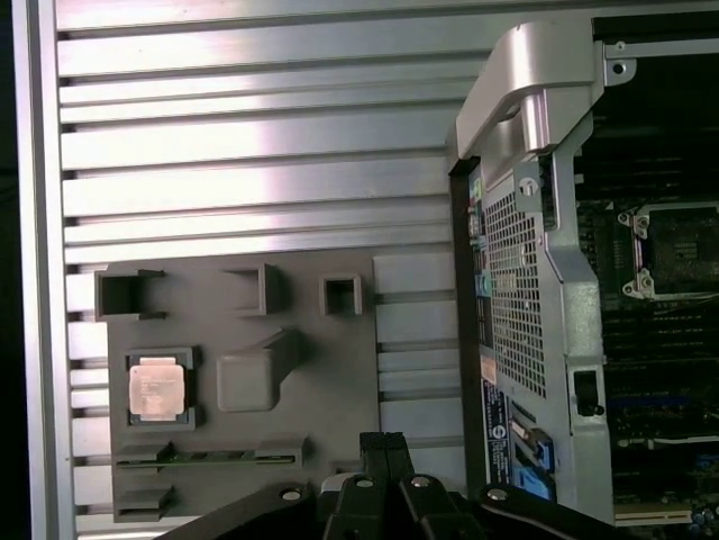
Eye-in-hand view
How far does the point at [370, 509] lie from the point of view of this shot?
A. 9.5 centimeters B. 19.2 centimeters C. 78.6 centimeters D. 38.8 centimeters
A
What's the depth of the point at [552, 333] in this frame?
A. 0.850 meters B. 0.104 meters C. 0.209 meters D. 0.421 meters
C
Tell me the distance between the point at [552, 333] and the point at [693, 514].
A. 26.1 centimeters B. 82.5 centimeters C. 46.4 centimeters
A
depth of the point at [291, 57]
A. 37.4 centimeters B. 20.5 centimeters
A
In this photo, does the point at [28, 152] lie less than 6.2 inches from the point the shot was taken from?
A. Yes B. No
B
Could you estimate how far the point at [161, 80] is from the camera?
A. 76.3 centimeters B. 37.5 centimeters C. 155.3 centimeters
B
